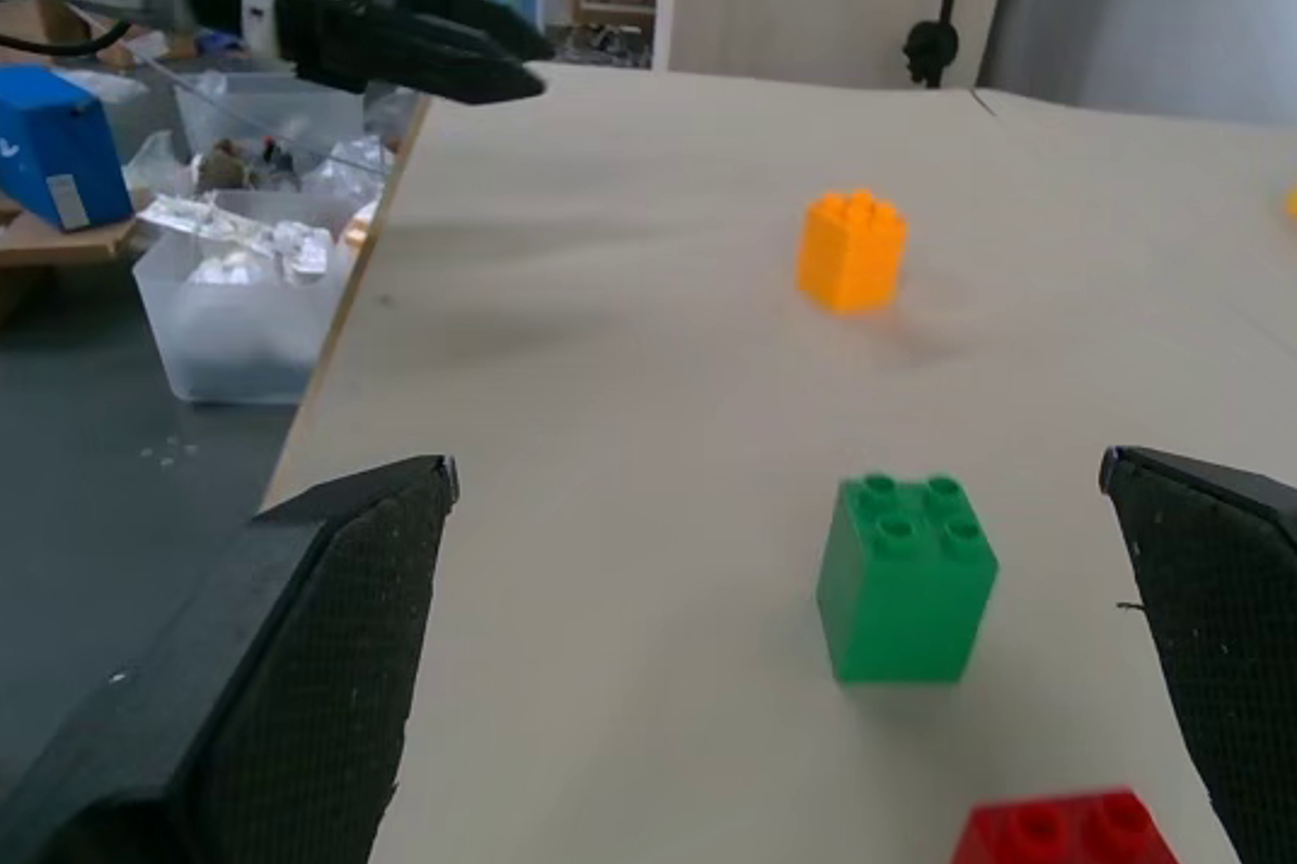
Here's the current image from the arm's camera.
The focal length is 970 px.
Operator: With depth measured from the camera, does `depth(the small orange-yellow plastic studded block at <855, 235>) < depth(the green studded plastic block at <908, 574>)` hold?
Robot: no
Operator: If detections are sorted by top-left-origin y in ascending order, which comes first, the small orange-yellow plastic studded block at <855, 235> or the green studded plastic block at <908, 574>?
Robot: the small orange-yellow plastic studded block
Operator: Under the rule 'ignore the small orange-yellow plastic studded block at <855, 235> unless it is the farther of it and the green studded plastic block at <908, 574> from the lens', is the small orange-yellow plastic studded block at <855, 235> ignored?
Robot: no
